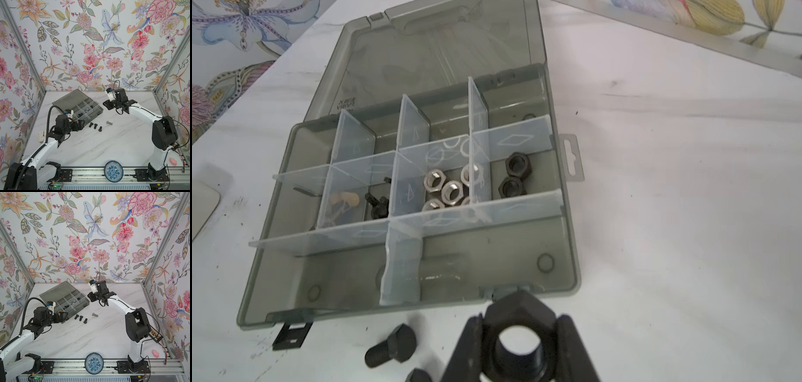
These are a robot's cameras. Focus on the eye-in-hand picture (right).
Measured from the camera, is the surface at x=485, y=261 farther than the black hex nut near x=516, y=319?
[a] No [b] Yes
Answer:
[b] Yes
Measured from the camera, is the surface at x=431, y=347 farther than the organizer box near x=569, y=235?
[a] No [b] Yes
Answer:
[b] Yes
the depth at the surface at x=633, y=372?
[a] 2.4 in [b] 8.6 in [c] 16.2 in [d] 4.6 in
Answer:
[b] 8.6 in
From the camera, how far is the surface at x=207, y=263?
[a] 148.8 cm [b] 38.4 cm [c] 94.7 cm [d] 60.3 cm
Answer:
[b] 38.4 cm
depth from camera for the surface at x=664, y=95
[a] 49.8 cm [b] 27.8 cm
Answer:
[b] 27.8 cm
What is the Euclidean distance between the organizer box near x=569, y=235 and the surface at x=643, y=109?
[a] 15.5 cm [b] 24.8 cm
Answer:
[a] 15.5 cm
